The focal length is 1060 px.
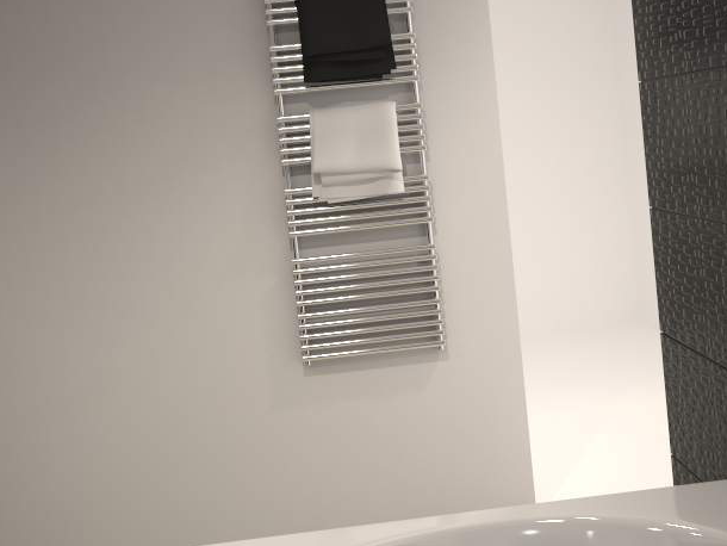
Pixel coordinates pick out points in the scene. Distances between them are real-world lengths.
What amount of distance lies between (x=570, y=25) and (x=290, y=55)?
3494 mm

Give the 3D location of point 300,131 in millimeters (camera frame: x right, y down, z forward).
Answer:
(-205, -462, 3434)

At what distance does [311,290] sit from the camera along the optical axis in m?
3.46

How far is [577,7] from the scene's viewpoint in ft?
20.9

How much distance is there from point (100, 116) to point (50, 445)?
3.56 feet

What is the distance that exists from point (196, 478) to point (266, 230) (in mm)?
852

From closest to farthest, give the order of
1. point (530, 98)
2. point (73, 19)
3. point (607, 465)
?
point (73, 19), point (607, 465), point (530, 98)

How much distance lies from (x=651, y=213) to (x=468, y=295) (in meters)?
1.25

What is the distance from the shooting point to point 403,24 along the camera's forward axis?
134 inches

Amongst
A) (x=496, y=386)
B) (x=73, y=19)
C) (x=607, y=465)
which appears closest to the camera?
(x=73, y=19)

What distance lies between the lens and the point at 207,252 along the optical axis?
347 cm

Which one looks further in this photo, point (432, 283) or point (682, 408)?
point (432, 283)

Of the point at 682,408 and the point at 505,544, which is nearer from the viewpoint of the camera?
the point at 505,544

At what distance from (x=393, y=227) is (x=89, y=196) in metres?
0.99

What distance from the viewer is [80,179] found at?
11.2 feet

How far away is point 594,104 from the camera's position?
6464 millimetres

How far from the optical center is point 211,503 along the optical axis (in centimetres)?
358

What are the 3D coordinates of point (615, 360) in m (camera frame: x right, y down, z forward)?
(1.36, 0.47, 5.72)

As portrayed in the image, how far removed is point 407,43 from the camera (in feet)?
11.1

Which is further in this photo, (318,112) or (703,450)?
(318,112)

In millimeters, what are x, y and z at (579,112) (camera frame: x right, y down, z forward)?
(1342, -993, 6468)

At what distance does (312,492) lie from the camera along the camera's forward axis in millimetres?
3589

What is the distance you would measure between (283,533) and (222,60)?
1.58m
